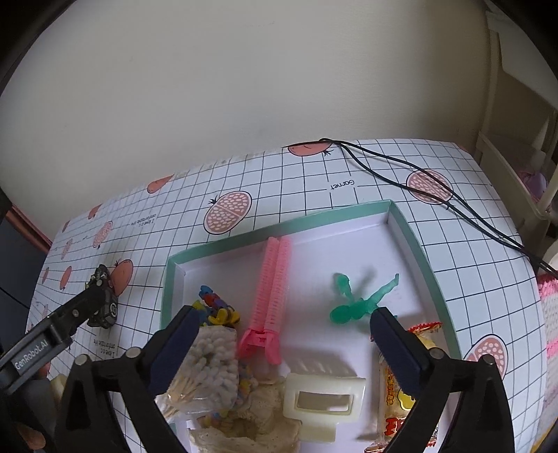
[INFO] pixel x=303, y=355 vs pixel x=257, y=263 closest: pixel x=303, y=355
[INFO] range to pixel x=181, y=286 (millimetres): 208
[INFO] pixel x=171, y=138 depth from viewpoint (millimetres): 338
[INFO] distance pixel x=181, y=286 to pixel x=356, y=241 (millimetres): 183
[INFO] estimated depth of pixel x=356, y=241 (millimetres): 194
